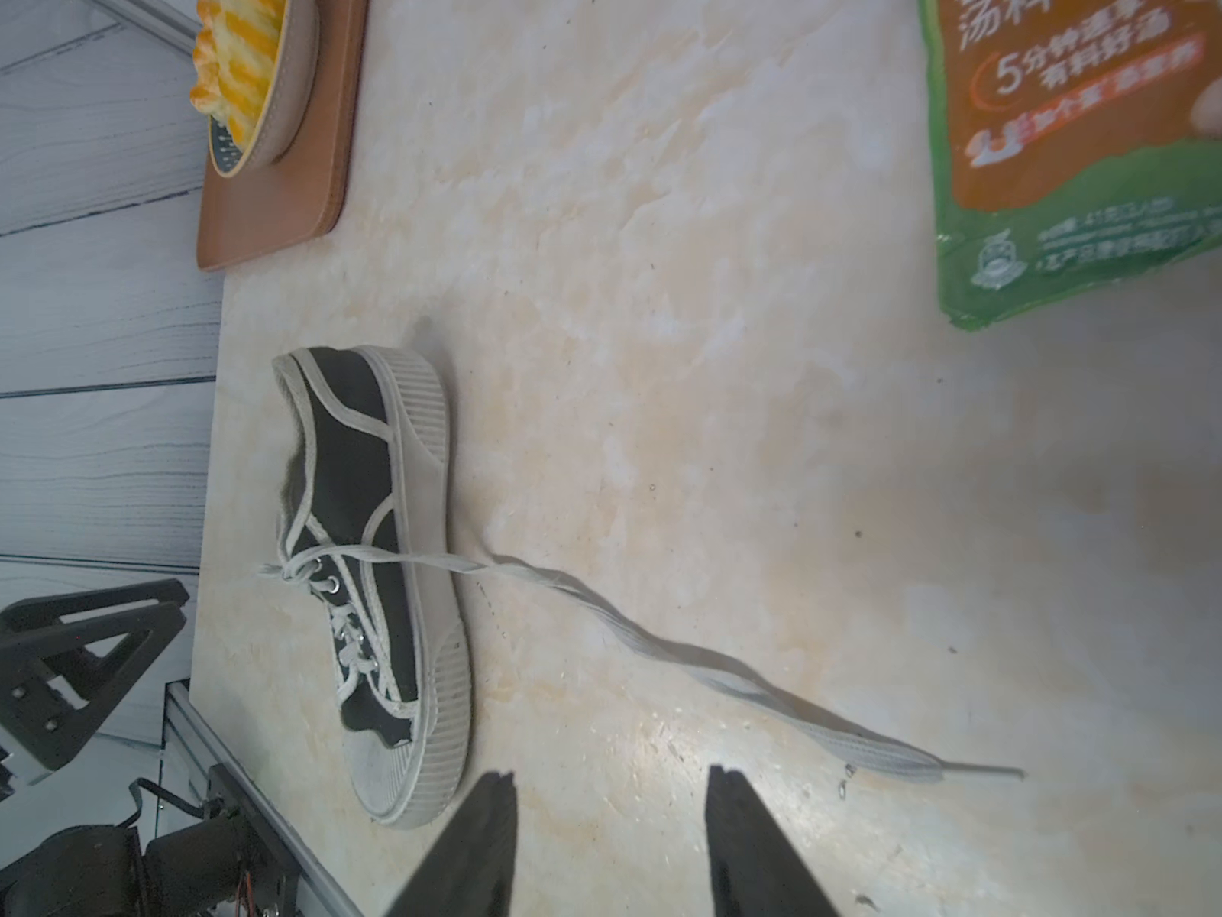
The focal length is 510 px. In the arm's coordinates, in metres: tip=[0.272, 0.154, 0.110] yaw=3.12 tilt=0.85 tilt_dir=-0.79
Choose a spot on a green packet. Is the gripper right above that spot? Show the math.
Green packet: at (1128, 200)
Where the gripper would land: (802, 672)
Gap right in the image ≈ 0.083 m
Gap up in the image ≈ 0.116 m
Image right, in the arm's axes = (cos(yaw), sin(yaw)) = (cos(3.12), sin(3.12)) = (-1.000, 0.022)
Image up, in the arm's axes = (-sin(yaw), cos(yaw)) = (-0.022, -1.000)
Move = gap right × image right + gap up × image up = 0.083 × (-1.000, 0.022) + 0.116 × (-0.022, -1.000) = (-0.086, -0.114) m
New position = tip + move = (0.272, 0.154) + (-0.086, -0.114) = (0.186, 0.040) m
Distance to move = √((-0.086)² + (-0.114)²) = 0.143 m
Lined up (within 0.02 m)? 0.143 ≥ 0.02, so no
